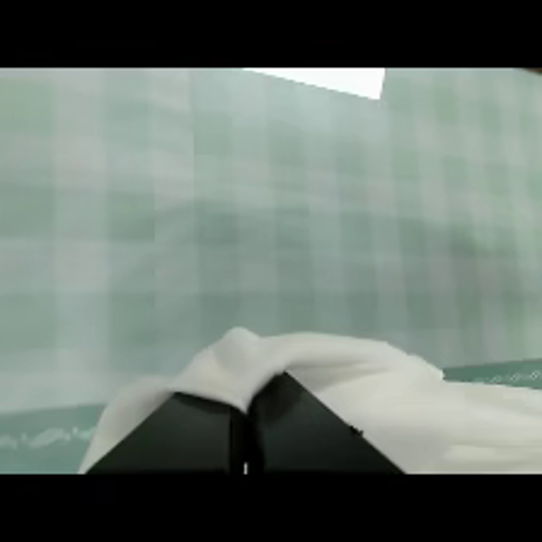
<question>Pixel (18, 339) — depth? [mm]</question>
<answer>I'd say 404 millimeters.</answer>
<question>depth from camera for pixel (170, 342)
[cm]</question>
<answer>46.0 centimeters or so.</answer>
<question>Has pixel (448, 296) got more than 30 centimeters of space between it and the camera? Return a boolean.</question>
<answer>true</answer>
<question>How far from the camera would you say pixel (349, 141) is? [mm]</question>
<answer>592 millimeters.</answer>
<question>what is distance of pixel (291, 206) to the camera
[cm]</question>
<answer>Around 54.1 centimeters.</answer>
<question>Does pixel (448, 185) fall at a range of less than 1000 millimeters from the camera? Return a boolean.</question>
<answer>true</answer>
